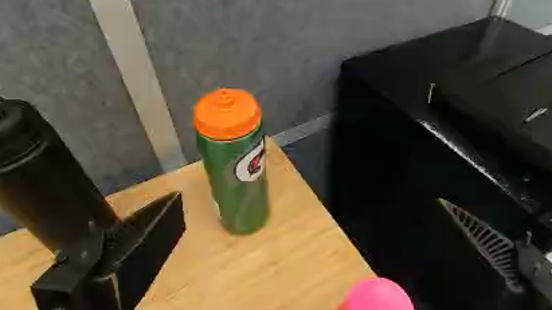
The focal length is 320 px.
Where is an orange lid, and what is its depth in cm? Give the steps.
Pixel: (228, 113)
Edge pixels: (194, 114), (261, 114)
Span in the image = 261 − 194 = 67 px
Actual span ≈ 6.7 cm
Depth = focal length × actual span ÷ span in the image = 320 × 6.7 ÷ 67 = 32.0 cm
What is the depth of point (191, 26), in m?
0.431
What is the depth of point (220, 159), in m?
0.335
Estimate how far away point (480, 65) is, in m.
0.524
